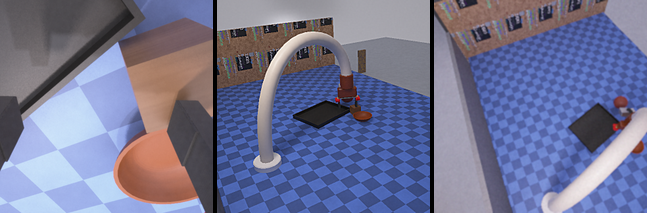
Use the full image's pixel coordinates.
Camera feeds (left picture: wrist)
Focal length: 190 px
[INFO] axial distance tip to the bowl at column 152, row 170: 3.3 cm
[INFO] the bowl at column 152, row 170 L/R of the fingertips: right
